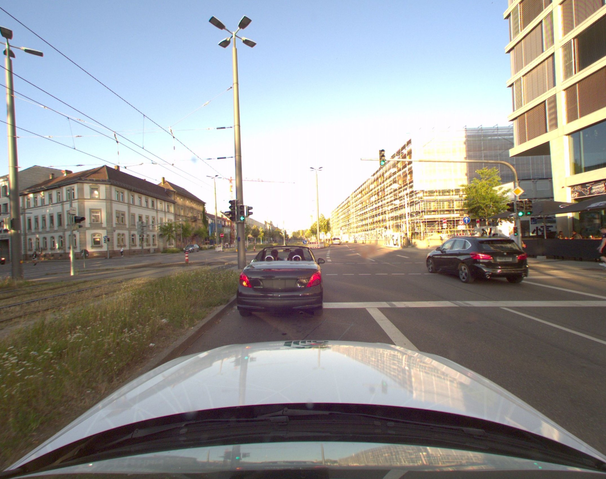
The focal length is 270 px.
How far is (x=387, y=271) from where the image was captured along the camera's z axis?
12324 millimetres

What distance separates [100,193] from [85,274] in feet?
123

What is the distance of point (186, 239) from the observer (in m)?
74.3

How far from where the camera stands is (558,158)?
66.2 ft

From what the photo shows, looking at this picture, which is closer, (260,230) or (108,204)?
(108,204)

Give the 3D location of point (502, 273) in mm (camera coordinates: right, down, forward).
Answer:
(5812, 966, 7975)

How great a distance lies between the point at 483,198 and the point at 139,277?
25374 mm

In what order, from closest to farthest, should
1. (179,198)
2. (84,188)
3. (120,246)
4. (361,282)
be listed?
(361,282), (84,188), (120,246), (179,198)

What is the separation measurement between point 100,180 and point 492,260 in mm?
53529

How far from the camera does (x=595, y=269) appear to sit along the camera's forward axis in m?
11.2

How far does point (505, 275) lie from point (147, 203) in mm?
61832

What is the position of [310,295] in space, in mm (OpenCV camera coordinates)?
(141, 1019, 5087)

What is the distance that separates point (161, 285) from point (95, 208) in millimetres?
46576

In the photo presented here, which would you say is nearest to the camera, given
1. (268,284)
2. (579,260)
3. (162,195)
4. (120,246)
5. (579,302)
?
(268,284)

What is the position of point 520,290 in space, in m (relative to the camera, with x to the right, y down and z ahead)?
(6.10, 1.42, 7.69)

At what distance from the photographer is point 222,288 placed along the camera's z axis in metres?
7.40

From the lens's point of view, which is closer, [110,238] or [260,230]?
[110,238]

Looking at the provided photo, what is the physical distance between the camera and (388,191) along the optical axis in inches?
2913

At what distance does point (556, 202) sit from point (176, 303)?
74.6 feet

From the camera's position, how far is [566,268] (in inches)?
468

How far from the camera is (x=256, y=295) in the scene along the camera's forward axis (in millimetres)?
5083

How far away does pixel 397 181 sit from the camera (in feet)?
233

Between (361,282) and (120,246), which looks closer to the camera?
(361,282)
